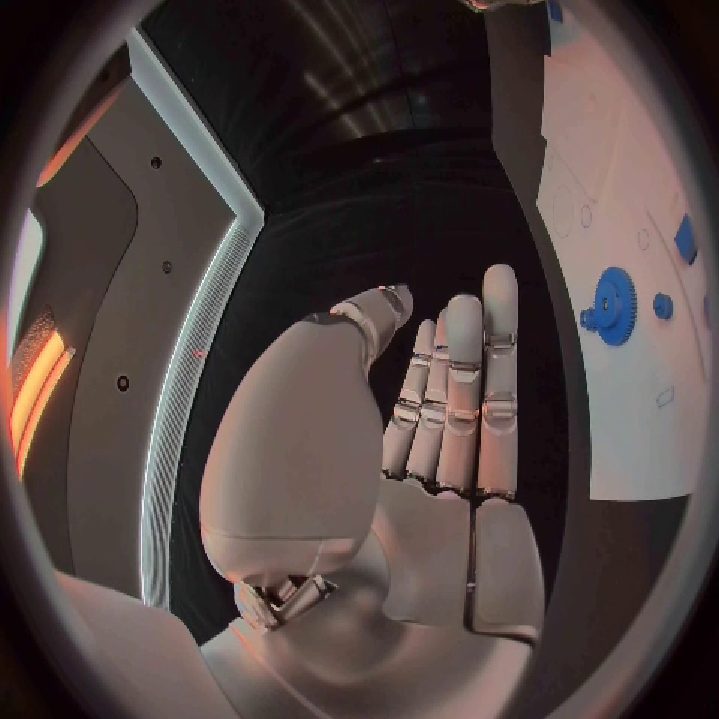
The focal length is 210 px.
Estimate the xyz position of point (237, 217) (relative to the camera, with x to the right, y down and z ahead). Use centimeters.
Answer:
(-112.1, -102.9, 145.2)

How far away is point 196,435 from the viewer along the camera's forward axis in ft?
3.386

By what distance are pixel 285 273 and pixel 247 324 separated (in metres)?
0.331

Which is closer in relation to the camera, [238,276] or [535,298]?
[535,298]

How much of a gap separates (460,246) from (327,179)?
43.80 inches

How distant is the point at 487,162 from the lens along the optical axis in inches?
30.30

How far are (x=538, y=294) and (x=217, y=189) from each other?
2.278 m

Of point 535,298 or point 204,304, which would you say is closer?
point 535,298

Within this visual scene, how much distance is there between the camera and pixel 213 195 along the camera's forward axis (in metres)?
1.258

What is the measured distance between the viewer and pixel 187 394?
1.097 m

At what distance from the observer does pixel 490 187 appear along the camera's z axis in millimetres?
728

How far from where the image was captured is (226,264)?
1.355m

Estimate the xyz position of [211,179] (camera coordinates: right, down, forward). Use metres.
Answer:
(-1.322, -1.283, 1.218)

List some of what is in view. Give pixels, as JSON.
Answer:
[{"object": "blue gear", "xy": [611, 304]}]

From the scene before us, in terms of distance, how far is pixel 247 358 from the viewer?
100.2 cm

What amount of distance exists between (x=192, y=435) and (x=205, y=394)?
0.258 m

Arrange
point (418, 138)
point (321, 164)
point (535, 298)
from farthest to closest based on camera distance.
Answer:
point (321, 164) > point (418, 138) > point (535, 298)

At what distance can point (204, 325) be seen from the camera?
3.990 feet
